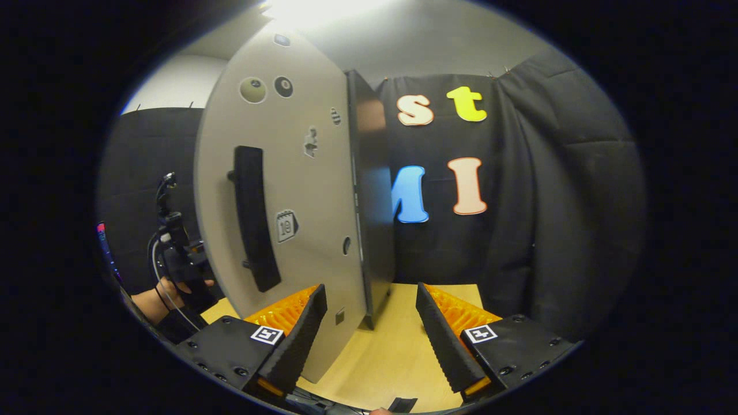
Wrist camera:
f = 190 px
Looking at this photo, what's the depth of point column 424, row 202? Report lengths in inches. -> 32.5 inches
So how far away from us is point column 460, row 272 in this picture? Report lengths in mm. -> 806 millimeters
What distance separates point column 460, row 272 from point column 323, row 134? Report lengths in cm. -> 90.3 centimeters
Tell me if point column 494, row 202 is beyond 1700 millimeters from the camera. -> no
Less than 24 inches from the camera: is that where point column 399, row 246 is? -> no
